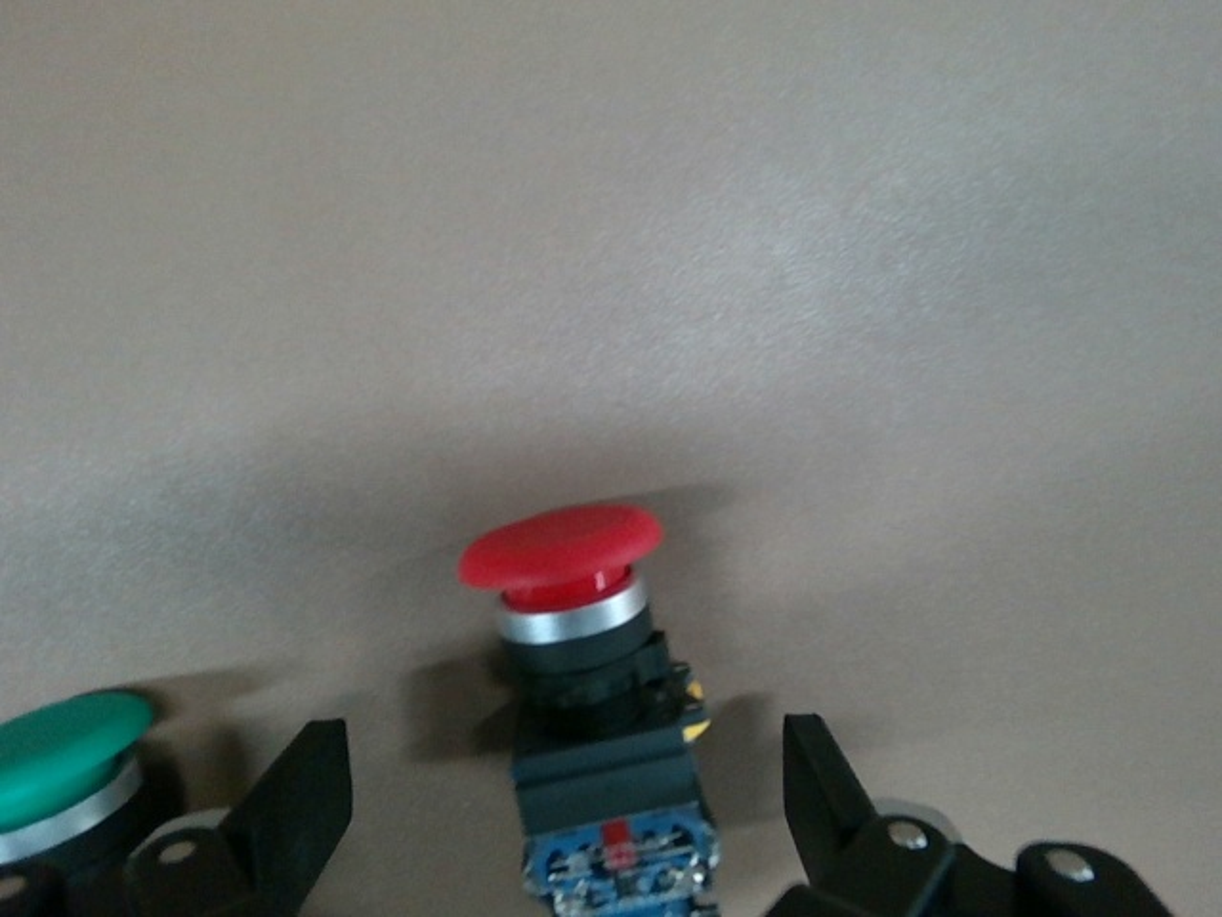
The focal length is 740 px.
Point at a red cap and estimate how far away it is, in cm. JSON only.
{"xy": [562, 558], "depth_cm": 13.6}
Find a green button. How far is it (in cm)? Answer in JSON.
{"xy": [62, 749], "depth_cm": 14.2}
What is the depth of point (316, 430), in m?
0.159
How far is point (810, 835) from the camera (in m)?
0.130
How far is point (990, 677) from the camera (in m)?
0.164
